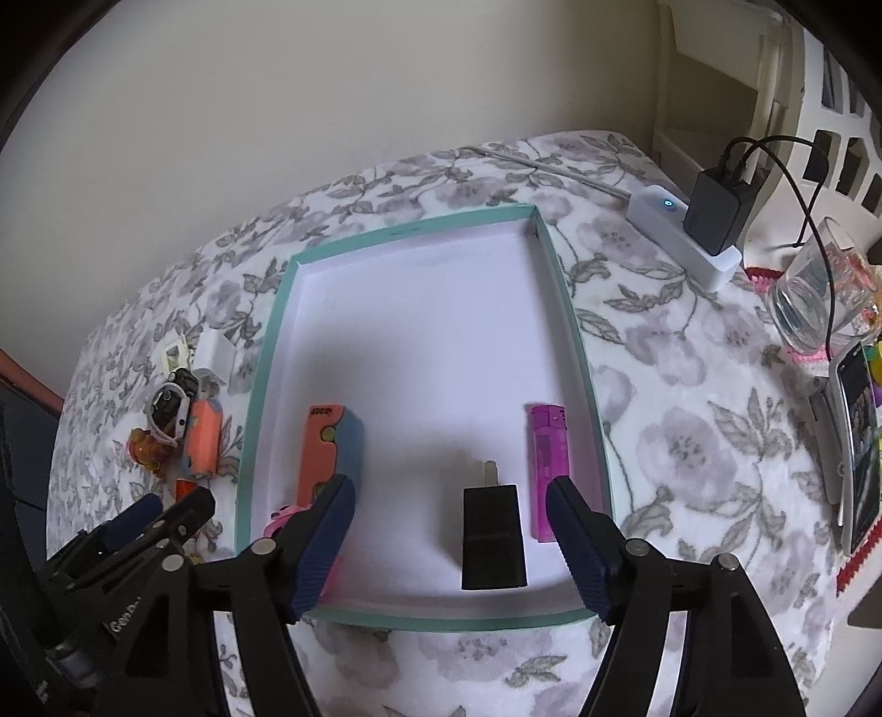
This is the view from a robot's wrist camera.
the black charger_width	0.03 metres.
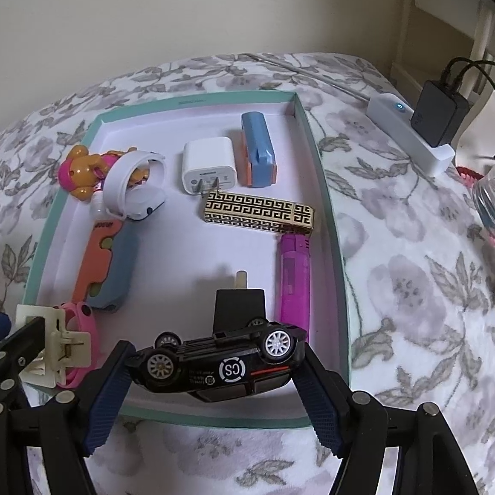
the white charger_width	0.04 metres.
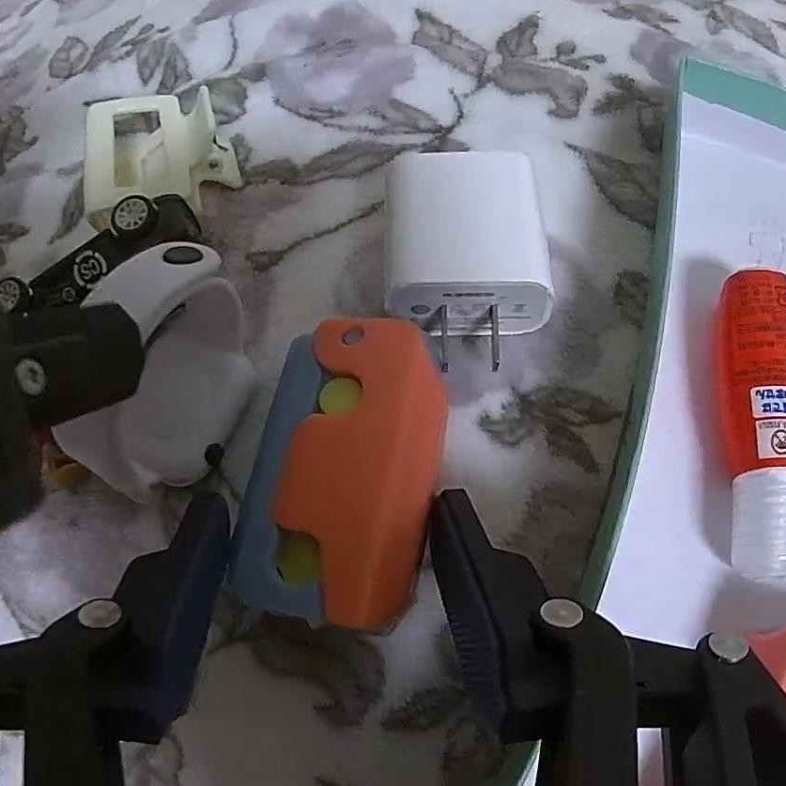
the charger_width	0.04 metres.
